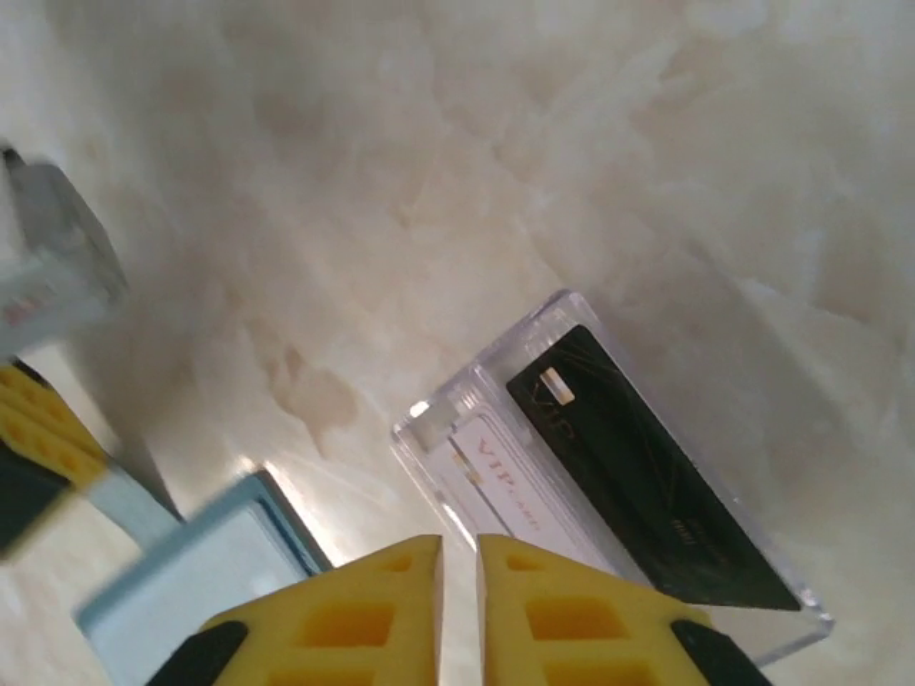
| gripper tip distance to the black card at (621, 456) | 7 centimetres |
